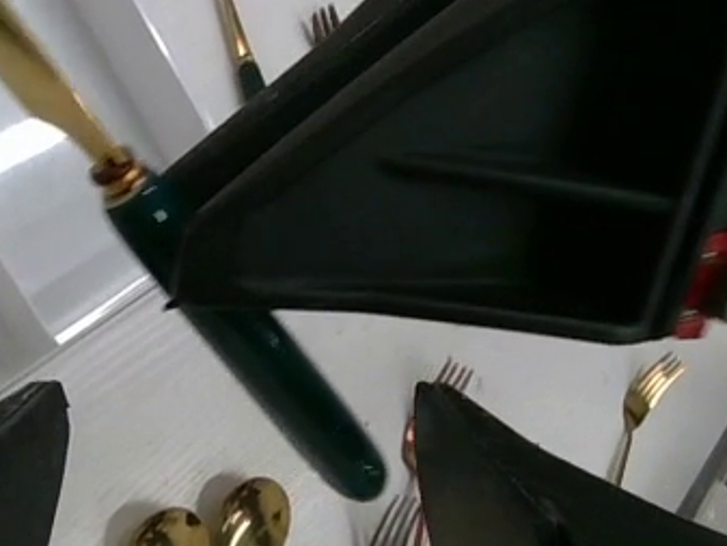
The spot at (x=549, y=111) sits 14 centimetres from the camera.
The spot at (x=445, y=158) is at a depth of 13 centimetres.
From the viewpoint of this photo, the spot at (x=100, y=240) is 35 centimetres away.
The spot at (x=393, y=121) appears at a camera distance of 13 centimetres.
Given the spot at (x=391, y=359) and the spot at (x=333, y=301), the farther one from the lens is the spot at (x=391, y=359).
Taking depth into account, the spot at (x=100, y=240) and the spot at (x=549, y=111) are 25 centimetres apart.
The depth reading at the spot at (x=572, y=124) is 14 centimetres.
